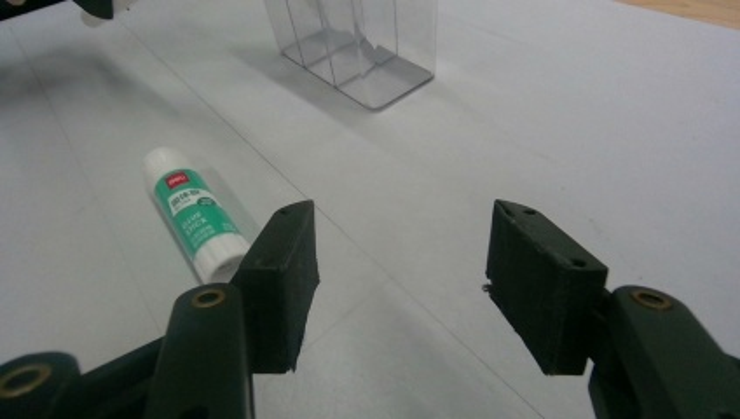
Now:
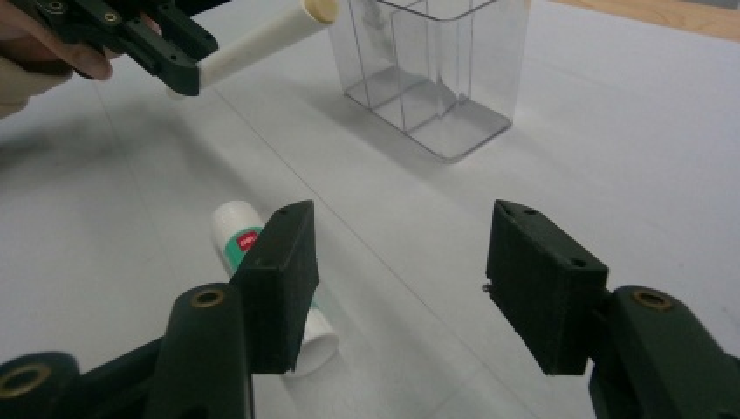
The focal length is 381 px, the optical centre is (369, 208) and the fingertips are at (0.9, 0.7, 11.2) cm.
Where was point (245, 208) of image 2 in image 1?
[176, 155]
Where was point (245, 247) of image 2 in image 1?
[173, 186]
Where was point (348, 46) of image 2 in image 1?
[279, 7]
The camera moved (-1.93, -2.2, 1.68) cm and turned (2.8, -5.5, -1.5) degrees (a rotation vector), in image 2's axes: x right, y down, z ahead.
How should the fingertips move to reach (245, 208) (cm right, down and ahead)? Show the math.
Match in image 1: (176, 155)
Lens distortion: small
Without the rotation = (176, 155) rotated by (-2.8, 5.5, 1.5) degrees = (222, 171)
Parallax in y = 171 - 208 = -37 px
Pixels from centre = 171 - 208 = -37 px
Depth = (focal length * move down - pixels from centre * move ahead) / parallax = (381 * (-2.2) - (-37) * 1.68) / (-37) = (-838.2 - (-62.16)) / (-37) = -776.04 / (-37) = 21.0 cm
Right of the camera = (x - centre x) * depth / focal length = (245 - 369) * 21.0 / 381 = -6.8 cm
Down from the camera = (y - centre y) * depth / focal length = (208 - 208) * 21.0 / 381 = 0.0 cm
Offset = (right, down, depth) - fingertips = (-6.8, 0.0, 21.0) - (0.9, 0.7, 11.2) = (-7.7, -0.7, 9.8) cm
Would closing now pinch that exact spot? no
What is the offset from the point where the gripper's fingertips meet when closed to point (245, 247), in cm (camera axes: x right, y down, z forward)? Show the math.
Match in image 1: (173, 186)
Lens distortion: small
Without the rotation = (173, 186) rotated by (-2.8, 5.5, 1.5) degrees = (218, 201)
Parallax in y = 201 - 247 = -46 px
Pixels from centre = 201 - 208 = -7 px
Depth = (focal length * move down - pixels from centre * move ahead) / parallax = (381 * (-2.2) - (-7) * 1.68) / (-46) = (-838.2 - (-11.76)) / (-46) = -826.44 / (-46) = 18.0 cm
Right of the camera = (x - centre x) * depth / focal length = (245 - 369) * 18.0 / 381 = -5.9 cm
Down from the camera = (y - centre y) * depth / focal length = (247 - 208) * 18.0 / 381 = 1.8 cm
Offset = (right, down, depth) - fingertips = (-5.9, 1.8, 18.0) - (0.9, 0.7, 11.2) = (-6.8, 1.1, 6.8) cm
Would closing now pinch that exact spot? no
